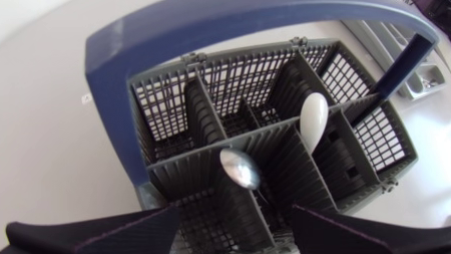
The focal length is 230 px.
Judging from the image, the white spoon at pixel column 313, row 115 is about 42mm long.
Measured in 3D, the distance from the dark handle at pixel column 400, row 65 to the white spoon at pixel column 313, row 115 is 95mm.
